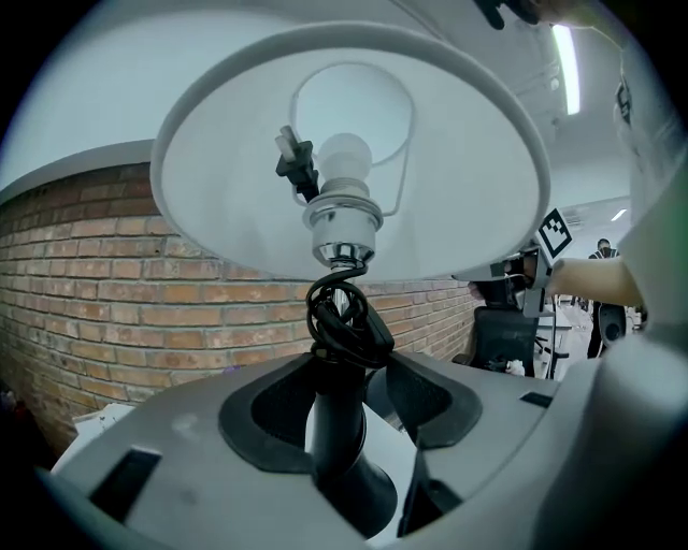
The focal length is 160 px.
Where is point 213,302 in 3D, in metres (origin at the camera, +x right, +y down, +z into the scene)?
(-0.343, 0.073, 0.347)

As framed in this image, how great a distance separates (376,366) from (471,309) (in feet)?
4.797

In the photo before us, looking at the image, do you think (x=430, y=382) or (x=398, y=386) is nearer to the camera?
(x=430, y=382)

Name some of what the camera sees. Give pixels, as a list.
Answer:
- bulb (344,162)
- black stem (335,431)

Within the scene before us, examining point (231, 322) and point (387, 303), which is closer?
point (231, 322)

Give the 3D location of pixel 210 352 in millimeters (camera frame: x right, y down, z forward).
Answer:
(-358, 207, 327)

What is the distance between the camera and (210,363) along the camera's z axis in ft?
1.057

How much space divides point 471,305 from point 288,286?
4.570 ft

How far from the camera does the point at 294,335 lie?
1.476ft

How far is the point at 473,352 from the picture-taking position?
38.22 inches

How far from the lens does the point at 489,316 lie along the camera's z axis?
1.028 meters

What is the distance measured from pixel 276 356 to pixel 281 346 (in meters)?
0.031

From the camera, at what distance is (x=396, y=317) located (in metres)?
0.666

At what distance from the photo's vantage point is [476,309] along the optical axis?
114.6cm

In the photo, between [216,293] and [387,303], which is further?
[387,303]

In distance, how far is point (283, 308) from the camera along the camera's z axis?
1.448ft

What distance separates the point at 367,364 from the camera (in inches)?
3.90

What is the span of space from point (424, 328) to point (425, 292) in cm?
18.4
